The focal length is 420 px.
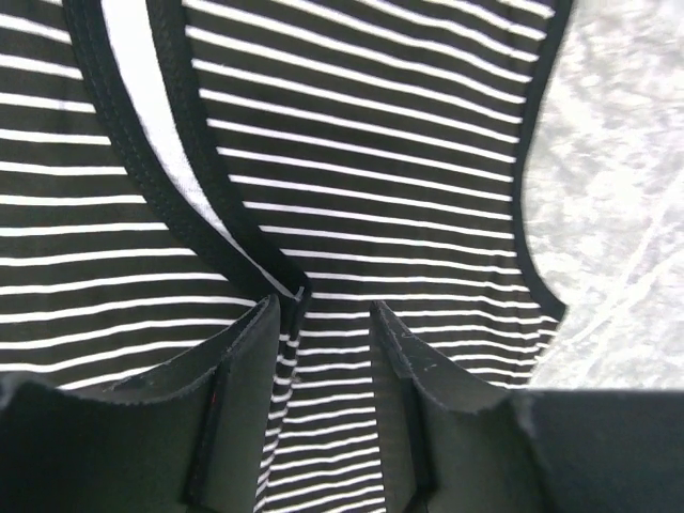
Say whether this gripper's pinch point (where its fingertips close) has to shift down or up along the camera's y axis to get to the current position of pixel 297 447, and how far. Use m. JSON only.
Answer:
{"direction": "down", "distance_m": 0.079}

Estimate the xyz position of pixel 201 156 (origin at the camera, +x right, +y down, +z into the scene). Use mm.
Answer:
(-52, -38, 155)

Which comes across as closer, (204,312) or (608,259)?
(204,312)

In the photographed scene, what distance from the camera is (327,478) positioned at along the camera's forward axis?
0.23m

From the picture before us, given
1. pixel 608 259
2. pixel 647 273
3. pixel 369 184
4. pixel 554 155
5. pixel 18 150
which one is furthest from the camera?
pixel 647 273

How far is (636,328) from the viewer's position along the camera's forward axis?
1.031 ft

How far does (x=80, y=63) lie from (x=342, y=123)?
0.09 metres

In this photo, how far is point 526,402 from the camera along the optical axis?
3.3 cm

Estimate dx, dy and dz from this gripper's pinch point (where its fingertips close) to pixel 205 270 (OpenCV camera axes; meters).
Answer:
(-0.048, -0.013, 0.019)

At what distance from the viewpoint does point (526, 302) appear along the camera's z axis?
0.25 metres

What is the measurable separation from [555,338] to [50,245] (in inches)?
11.14

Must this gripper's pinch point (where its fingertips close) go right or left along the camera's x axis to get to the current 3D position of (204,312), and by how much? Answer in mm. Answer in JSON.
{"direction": "left", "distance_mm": 50}

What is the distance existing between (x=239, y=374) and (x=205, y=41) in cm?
11.7

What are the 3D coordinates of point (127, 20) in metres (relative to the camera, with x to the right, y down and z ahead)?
(-0.069, -0.077, 0.134)

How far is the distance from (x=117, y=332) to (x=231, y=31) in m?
0.12

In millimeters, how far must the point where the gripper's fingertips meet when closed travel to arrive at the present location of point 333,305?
48

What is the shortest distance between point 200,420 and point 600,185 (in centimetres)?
26.5

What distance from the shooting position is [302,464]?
21.9 centimetres

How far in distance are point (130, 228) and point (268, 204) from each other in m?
0.05

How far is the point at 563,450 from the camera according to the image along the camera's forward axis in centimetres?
3.0

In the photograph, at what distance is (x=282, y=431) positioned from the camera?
0.21m

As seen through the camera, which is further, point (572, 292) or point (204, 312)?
point (572, 292)

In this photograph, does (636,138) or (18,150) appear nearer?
(18,150)

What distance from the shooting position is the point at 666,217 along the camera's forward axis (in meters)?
0.29

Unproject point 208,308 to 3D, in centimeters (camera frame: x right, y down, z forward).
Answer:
(-5.5, 2.0, 17.3)

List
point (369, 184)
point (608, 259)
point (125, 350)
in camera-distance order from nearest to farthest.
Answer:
point (125, 350), point (369, 184), point (608, 259)

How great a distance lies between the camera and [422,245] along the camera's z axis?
0.21m
